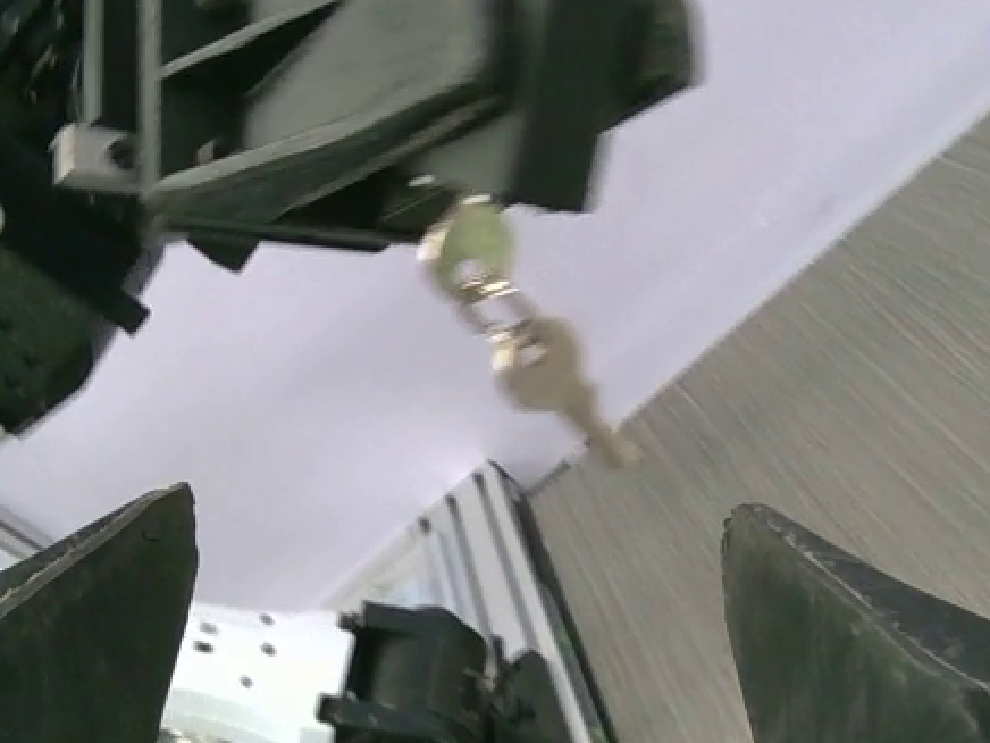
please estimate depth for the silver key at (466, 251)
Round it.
0.14 metres.
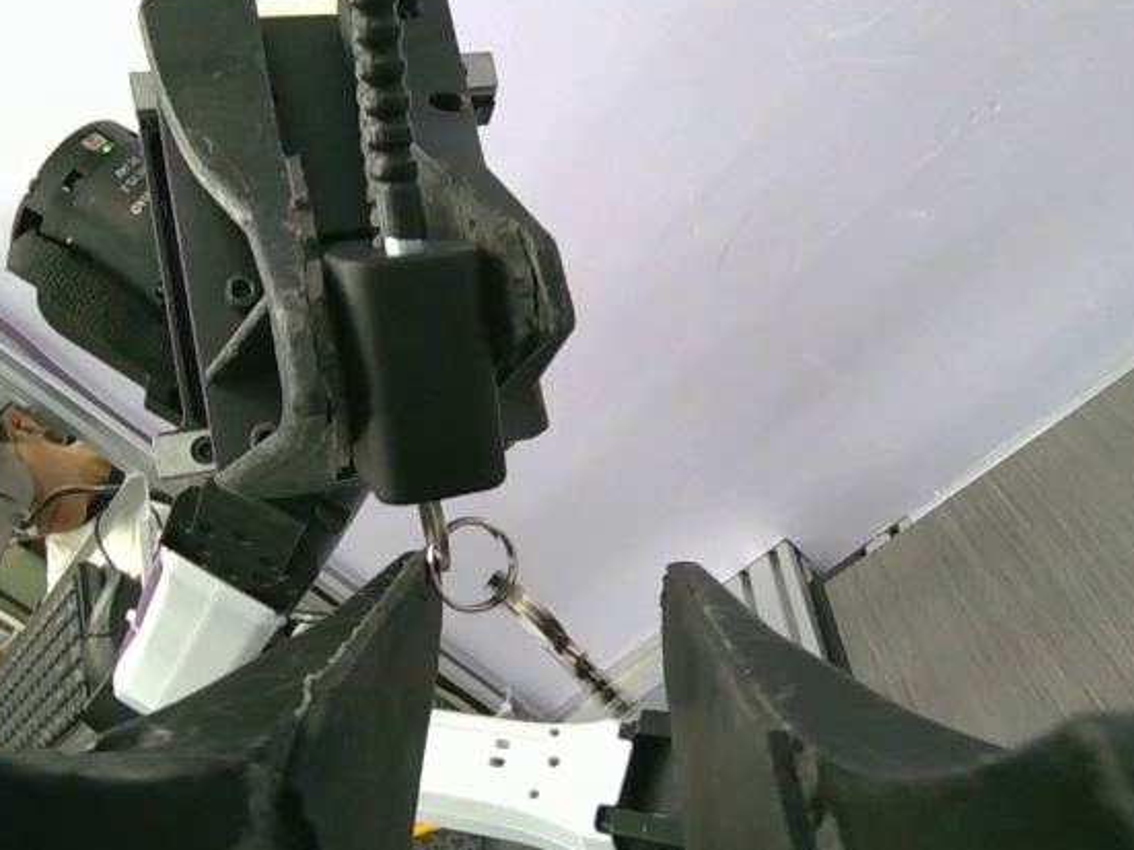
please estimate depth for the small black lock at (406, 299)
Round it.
0.10 metres.
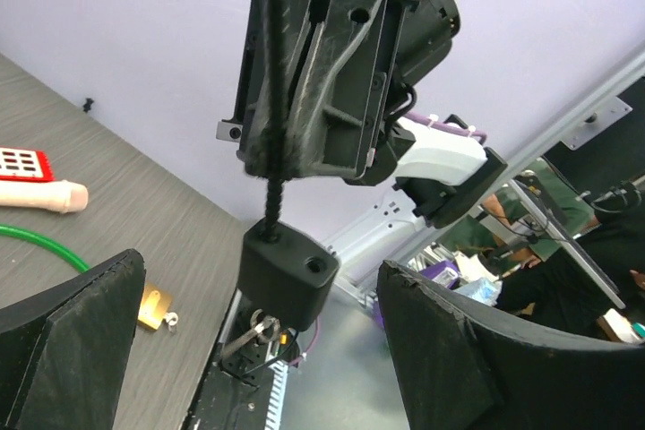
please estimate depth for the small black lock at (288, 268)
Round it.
0.12 metres.
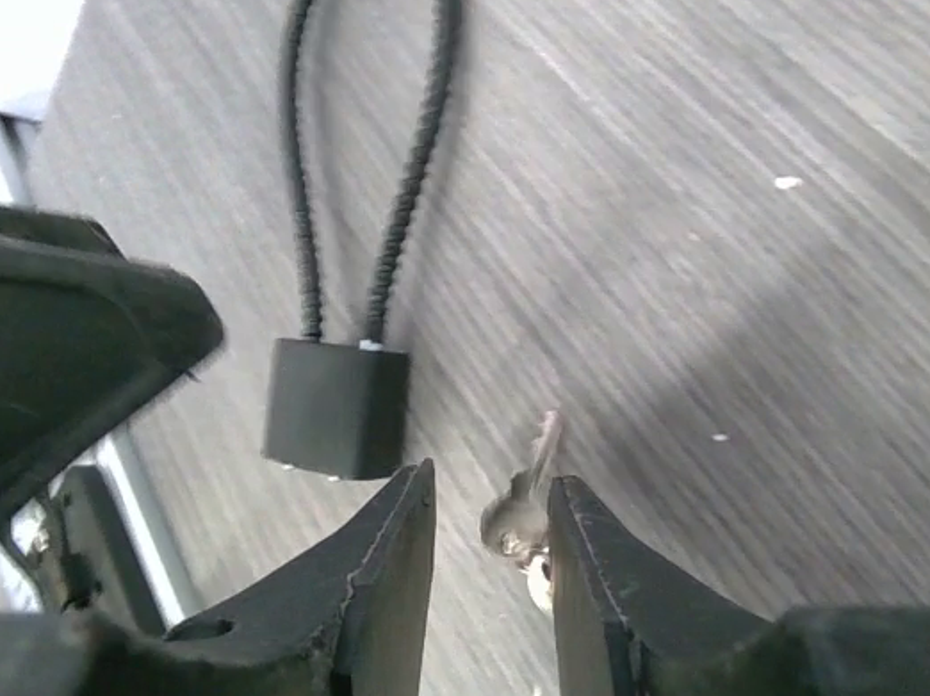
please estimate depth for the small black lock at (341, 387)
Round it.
0.18 metres.
